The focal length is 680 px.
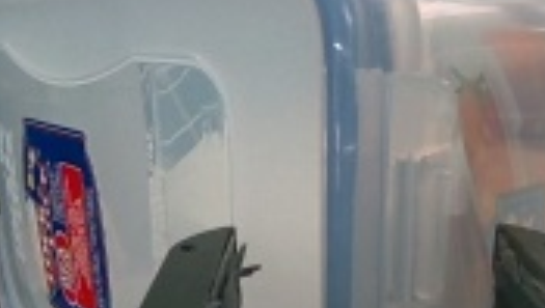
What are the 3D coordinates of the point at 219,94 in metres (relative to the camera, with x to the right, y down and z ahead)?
(-0.009, -0.010, 0.118)

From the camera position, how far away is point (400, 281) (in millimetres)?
92

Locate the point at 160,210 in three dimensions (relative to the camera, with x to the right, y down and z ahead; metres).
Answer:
(-0.026, 0.014, 0.162)

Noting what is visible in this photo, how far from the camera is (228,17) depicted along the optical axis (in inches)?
4.21

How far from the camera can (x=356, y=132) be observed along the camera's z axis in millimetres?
86

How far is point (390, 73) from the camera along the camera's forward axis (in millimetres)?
87

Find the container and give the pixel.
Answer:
[272,182]

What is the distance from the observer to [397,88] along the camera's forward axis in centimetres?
8.8

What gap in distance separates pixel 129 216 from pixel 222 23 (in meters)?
0.081

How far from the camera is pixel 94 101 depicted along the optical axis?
0.185 metres

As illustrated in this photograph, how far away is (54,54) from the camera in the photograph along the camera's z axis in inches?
7.90

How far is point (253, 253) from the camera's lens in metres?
0.118
